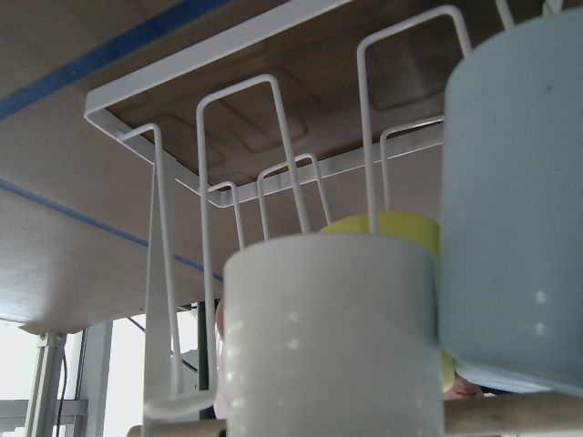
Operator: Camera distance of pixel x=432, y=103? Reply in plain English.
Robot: About 0.256 metres from the camera.
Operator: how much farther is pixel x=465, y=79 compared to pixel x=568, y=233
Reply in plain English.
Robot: Close to 0.028 metres.
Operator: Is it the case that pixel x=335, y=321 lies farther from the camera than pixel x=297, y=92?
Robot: no
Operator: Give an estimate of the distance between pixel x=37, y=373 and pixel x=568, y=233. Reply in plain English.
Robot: It's about 0.789 metres.
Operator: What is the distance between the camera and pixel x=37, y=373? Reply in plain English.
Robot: About 0.676 metres.
